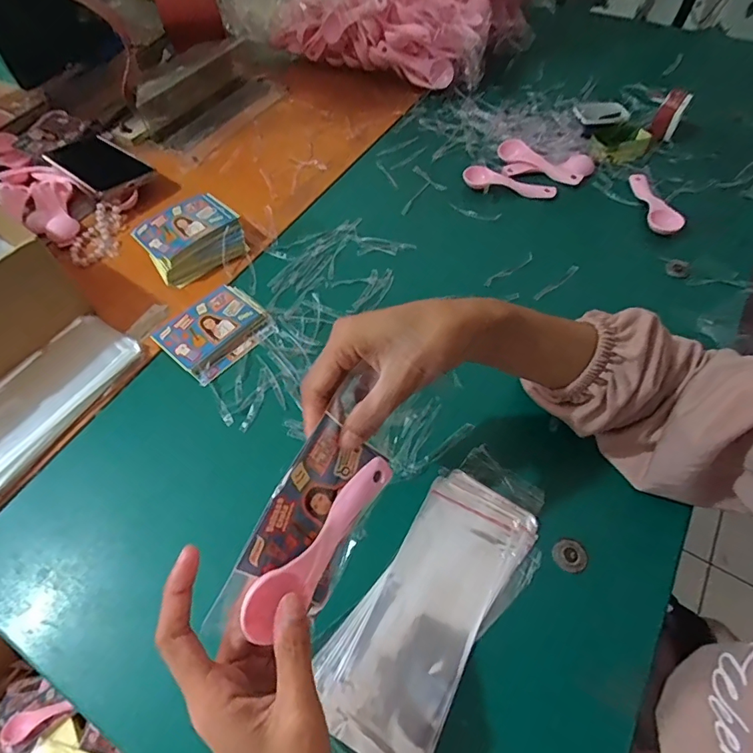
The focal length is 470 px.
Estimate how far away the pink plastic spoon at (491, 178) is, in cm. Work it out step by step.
Edge pixels: (462, 173), (556, 195)
Physical size across the line of sight ~ 12.0 cm
Apparent size = sqrt((556 - 462)**2 + (195 - 173)**2) = 97 px
Distance from the camera = focal length * physical size / apparent size = 470 * 12.0 / 97 = 58.1 cm
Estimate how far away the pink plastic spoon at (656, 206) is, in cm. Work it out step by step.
Edge pixels: (629, 176), (679, 231)
Physical size across the line of sight ~ 8.5 cm
Apparent size = sqrt((679 - 629)**2 + (231 - 176)**2) = 74 px
Distance from the camera = focal length * physical size / apparent size = 470 * 8.5 / 74 = 54.0 cm
